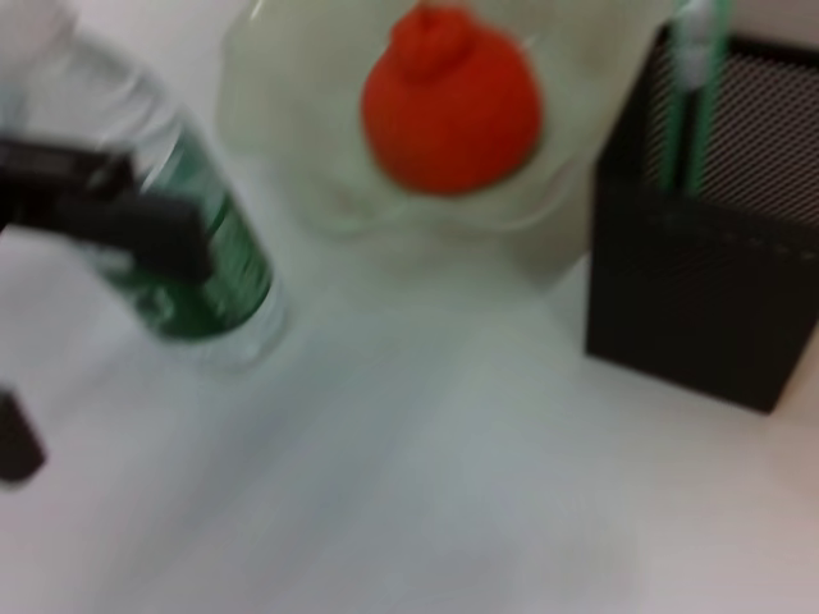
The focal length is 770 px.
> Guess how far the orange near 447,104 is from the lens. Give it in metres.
Roughly 0.335 metres.
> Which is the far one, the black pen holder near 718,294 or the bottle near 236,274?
It would be the bottle.
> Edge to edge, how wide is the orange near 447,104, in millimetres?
I'd estimate 80 millimetres.
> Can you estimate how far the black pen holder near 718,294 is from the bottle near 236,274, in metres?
Around 0.172 metres, point to point.
